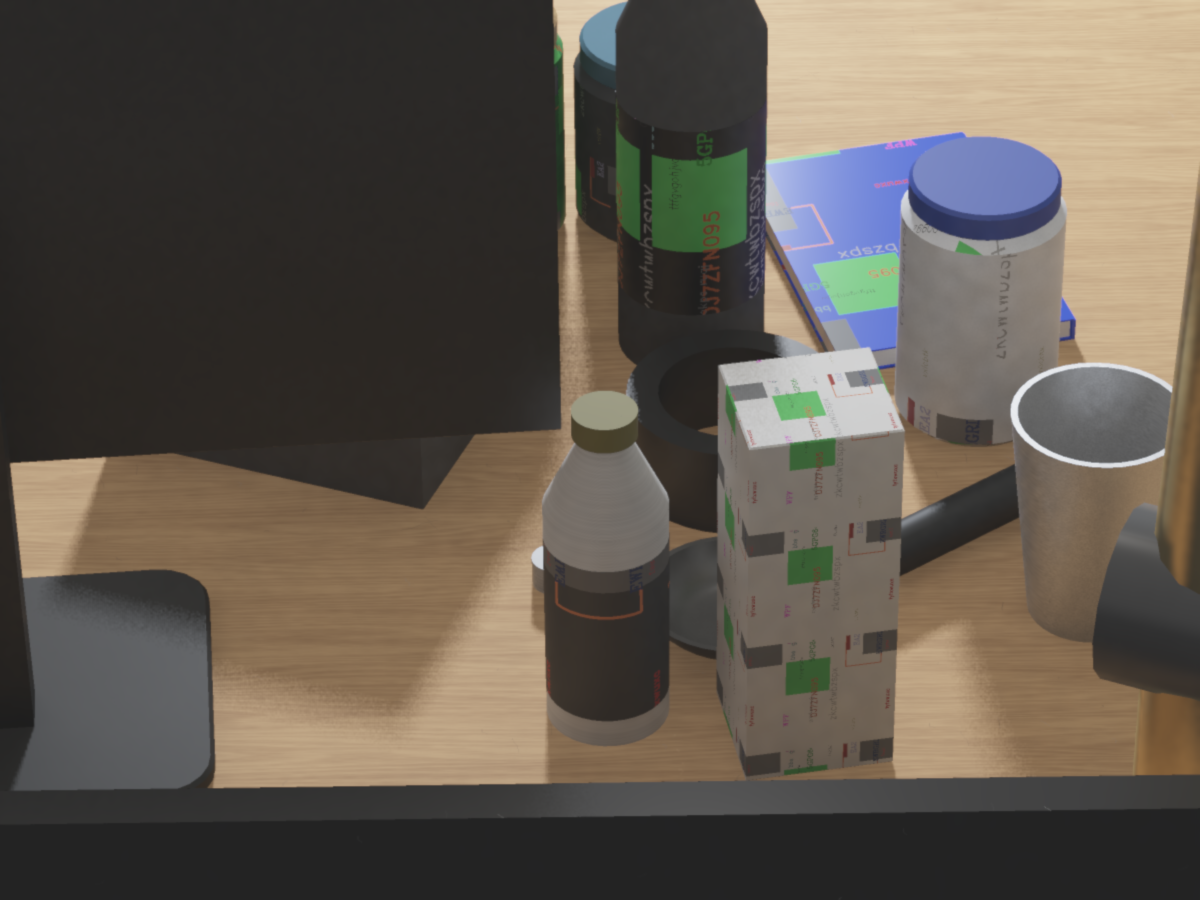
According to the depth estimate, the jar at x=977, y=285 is 2.22 meters from the camera.
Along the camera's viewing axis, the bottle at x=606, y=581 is 2.04 meters out.
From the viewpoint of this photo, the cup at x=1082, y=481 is 2.09 meters away.
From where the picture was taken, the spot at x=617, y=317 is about 2.38 meters away.
